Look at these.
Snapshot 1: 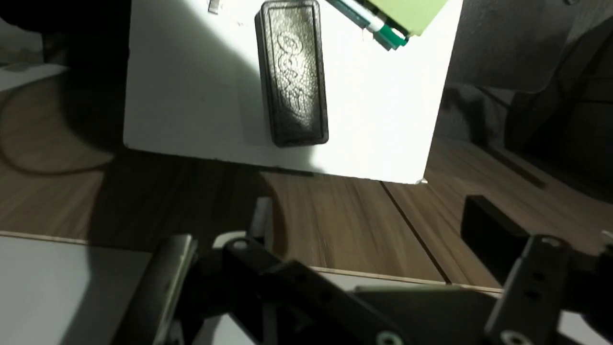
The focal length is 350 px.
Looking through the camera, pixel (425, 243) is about 61.4cm away.
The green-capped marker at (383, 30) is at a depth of 31.4cm.
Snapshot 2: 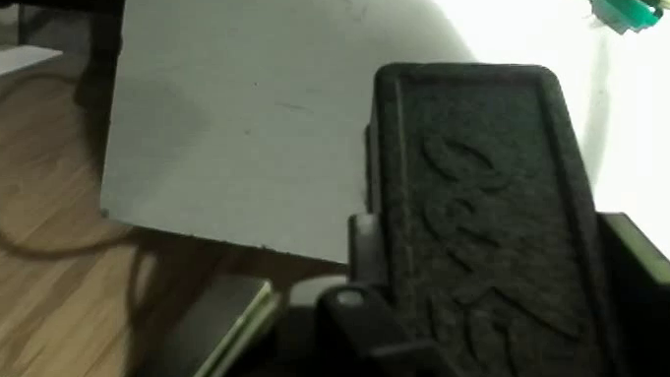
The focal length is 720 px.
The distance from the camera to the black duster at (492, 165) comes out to 16.1cm.
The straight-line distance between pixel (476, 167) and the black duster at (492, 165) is 0.4cm.
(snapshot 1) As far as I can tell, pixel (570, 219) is 88.0cm from the camera.
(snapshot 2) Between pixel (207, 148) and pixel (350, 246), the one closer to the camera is pixel (350, 246).
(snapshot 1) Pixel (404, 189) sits 81.9cm from the camera.
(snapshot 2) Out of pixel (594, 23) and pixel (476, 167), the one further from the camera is pixel (594, 23).
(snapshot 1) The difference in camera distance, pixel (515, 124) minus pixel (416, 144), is 108.0cm.
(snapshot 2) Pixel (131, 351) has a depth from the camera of 54.0cm.
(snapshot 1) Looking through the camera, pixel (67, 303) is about 37.2cm away.
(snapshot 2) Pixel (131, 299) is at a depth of 60.6cm.
